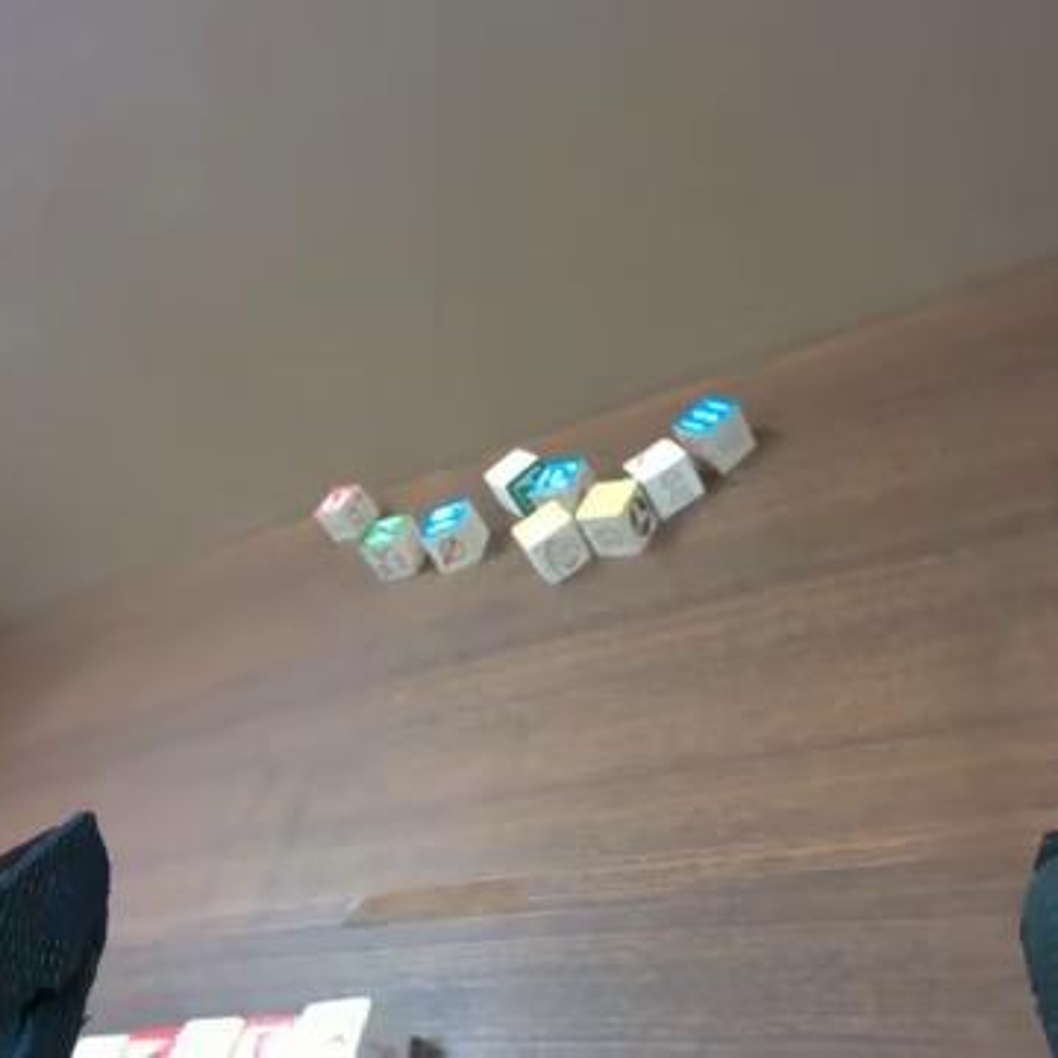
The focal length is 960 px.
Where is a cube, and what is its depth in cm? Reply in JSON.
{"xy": [618, 518], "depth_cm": 51.3}
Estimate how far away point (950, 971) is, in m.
0.278
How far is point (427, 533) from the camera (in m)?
0.597
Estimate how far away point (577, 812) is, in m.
0.396
